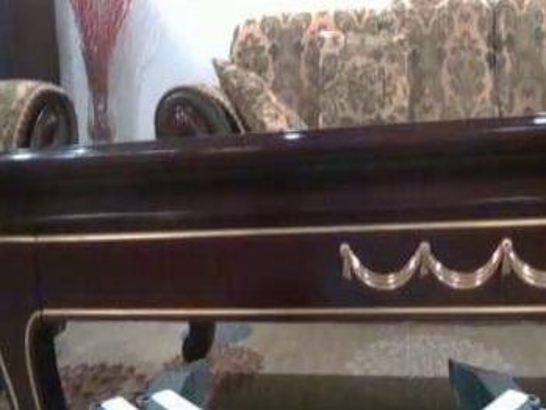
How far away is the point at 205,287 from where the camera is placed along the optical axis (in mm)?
774

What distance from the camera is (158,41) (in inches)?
114.87

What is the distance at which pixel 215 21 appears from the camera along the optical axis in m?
2.835

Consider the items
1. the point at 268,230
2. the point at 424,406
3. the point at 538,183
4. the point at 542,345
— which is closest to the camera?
the point at 538,183

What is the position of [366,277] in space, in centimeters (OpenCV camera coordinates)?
(13.4, 7.8, 71.4)

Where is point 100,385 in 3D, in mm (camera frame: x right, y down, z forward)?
(-475, 376, 1428)

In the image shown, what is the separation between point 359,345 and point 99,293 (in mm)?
935

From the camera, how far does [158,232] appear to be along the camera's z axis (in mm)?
786

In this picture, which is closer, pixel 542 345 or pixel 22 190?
pixel 22 190

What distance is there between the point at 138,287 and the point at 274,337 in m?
0.915

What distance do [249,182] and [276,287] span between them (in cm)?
12.2

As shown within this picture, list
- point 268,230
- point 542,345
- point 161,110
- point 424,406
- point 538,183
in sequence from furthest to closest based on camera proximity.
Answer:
1. point 161,110
2. point 542,345
3. point 424,406
4. point 268,230
5. point 538,183

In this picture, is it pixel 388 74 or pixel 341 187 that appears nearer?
pixel 341 187

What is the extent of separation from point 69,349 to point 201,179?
1.158 meters

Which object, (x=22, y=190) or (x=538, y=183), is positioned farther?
(x=22, y=190)

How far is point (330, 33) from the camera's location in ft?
7.622

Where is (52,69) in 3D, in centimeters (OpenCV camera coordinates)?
(-126.6, -58.4, 299.3)

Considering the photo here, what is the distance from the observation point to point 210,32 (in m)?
2.845

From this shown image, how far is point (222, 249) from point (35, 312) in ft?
1.094

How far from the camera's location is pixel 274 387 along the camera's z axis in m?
1.331

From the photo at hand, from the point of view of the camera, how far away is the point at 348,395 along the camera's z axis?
1.260m

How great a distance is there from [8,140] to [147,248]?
0.916 metres

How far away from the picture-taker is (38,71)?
2890 mm
